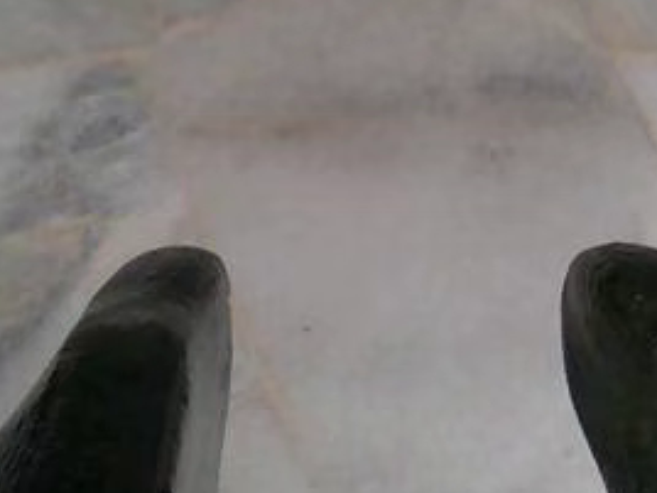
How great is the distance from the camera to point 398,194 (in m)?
0.703

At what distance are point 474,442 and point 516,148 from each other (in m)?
0.208

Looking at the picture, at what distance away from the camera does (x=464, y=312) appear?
70.6cm

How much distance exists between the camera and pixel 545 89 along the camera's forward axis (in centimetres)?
71.6

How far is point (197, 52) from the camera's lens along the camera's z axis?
68.9 cm

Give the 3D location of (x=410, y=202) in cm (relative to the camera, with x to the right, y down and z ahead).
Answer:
(5.6, -3.2, 70.4)

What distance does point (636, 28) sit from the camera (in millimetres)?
724

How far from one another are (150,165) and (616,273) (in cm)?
61.2

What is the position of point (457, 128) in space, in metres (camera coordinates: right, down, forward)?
(0.089, -0.084, 0.709)

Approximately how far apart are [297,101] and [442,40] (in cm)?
11.2

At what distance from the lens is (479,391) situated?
705 mm

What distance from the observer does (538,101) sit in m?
0.715

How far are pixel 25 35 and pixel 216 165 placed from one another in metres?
0.163

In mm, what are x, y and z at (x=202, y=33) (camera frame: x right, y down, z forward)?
(-90, -151, 689)

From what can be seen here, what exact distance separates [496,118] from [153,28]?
0.823 feet

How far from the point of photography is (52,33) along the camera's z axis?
679 millimetres

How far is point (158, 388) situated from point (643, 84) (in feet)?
2.328

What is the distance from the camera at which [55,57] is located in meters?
0.679
